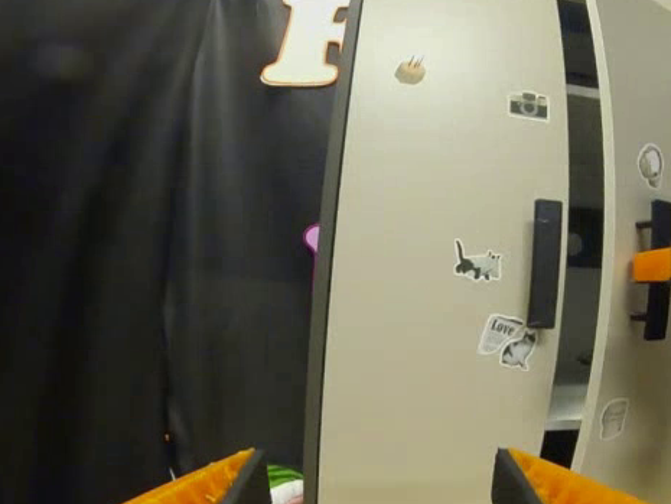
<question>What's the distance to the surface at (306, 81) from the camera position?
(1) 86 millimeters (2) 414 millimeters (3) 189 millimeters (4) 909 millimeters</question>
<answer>(4)</answer>
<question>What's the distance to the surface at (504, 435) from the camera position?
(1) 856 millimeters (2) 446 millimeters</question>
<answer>(2)</answer>
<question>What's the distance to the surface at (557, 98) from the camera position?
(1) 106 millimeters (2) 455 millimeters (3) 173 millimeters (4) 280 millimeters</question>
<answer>(2)</answer>
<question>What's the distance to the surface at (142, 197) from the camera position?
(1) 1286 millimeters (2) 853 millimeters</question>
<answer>(2)</answer>
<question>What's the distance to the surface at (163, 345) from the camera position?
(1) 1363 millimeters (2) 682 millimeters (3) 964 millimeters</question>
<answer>(3)</answer>
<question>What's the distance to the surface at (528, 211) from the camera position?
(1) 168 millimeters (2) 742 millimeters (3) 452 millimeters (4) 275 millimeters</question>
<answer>(3)</answer>
